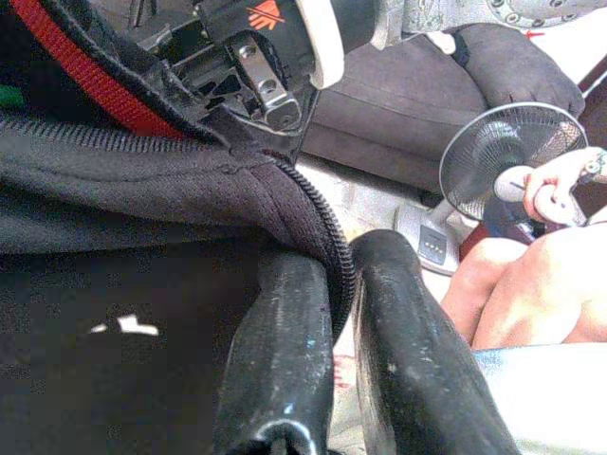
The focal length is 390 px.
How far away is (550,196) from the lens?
2.561 feet

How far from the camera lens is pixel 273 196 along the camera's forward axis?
7.6cm

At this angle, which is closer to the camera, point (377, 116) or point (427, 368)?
point (427, 368)

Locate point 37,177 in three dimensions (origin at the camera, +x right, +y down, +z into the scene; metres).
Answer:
(-0.058, -0.011, 0.082)

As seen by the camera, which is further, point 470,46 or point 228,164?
point 470,46

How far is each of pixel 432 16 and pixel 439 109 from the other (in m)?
0.846

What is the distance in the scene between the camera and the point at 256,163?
0.080 meters

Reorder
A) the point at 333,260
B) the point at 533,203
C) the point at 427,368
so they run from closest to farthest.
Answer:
the point at 427,368
the point at 333,260
the point at 533,203

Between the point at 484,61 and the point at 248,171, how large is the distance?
3.503 feet

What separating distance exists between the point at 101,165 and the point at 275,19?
3.44 inches

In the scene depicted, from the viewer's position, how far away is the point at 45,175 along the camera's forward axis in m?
0.082

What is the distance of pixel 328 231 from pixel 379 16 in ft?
0.393

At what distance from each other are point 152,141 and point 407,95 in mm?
926

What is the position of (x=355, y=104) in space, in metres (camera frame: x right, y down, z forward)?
(0.119, -0.302, 0.933)

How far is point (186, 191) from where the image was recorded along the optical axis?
0.270 feet

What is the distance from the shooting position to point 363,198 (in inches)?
42.40

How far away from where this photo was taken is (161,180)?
83 millimetres

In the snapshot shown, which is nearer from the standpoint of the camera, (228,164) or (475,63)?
(228,164)

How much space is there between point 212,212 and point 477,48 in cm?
109.9

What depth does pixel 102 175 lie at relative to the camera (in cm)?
8.2

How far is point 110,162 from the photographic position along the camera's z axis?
83 mm

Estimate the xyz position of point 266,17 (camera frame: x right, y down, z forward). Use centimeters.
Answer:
(-1.4, -7.5, 13.4)

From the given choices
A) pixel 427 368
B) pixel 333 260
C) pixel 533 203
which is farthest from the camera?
pixel 533 203
